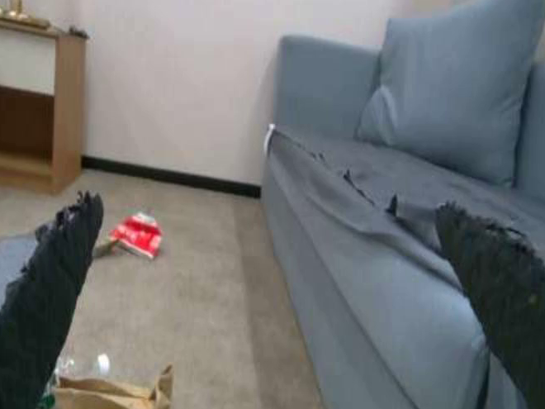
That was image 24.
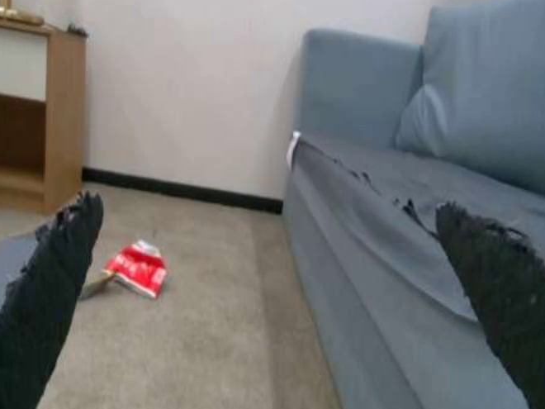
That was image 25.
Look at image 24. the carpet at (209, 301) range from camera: 101.2 cm
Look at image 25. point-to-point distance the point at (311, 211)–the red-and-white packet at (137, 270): 44.8 cm
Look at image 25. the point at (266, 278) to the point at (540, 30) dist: 85.1 cm
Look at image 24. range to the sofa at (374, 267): 55.3 cm
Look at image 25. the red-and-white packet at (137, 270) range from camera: 97.4 cm
